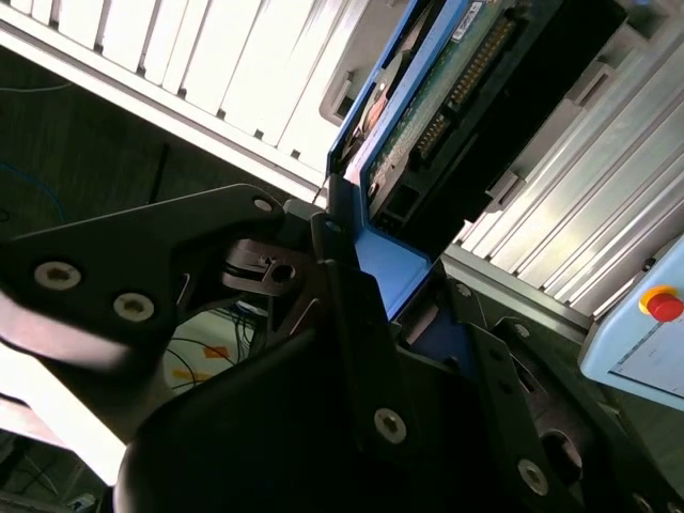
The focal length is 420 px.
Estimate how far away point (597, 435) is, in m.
0.09
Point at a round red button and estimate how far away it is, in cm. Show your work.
Pixel: (666, 307)
Opposite edges: (655, 296), (677, 318)
Size in the image = √((677 − 655)² + (318 − 296)²) = 31 px
Real size ≈ 3.2 cm
Depth = focal length × real size ÷ size in the image = 420 × 3.2 ÷ 31 = 43.4 cm
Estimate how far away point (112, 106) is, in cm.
120.7
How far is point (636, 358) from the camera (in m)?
0.48
